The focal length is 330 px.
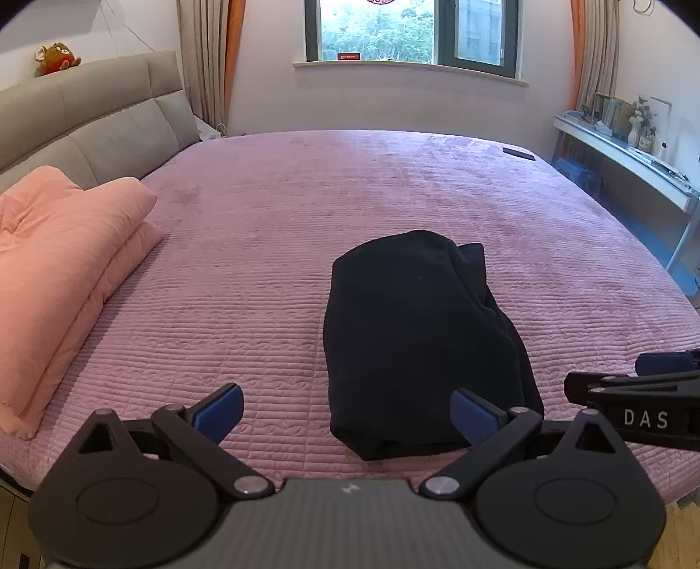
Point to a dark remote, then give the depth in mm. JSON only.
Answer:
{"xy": [519, 154], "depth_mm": 1237}

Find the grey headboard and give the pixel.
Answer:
[88,123]

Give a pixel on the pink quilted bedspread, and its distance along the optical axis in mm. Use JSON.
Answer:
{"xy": [306, 210], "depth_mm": 710}

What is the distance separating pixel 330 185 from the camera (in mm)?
833

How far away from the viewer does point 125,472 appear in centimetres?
5.4

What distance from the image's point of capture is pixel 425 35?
160.4cm

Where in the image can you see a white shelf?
(630, 162)

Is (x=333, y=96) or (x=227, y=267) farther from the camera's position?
(x=333, y=96)

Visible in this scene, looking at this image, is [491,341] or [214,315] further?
[214,315]

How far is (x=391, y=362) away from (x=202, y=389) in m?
0.216

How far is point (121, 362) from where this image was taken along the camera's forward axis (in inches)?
14.17

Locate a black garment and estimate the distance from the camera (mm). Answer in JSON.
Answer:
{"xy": [416, 342], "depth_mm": 290}

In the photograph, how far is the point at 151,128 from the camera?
109.0 cm

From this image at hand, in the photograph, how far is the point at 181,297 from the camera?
0.472 metres

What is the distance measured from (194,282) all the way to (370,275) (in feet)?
1.033

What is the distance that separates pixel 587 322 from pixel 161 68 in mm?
1890

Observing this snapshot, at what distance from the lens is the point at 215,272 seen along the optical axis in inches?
20.85

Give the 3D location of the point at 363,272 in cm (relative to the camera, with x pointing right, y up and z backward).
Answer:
(1.5, 4.1, -37.4)

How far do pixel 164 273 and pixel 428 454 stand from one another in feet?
1.722

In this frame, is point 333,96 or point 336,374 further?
point 333,96

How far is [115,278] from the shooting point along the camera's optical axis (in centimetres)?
47.4

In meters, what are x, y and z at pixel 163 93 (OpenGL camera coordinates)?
(-0.914, 1.054, -1.156)

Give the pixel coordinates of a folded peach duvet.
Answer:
(66, 280)
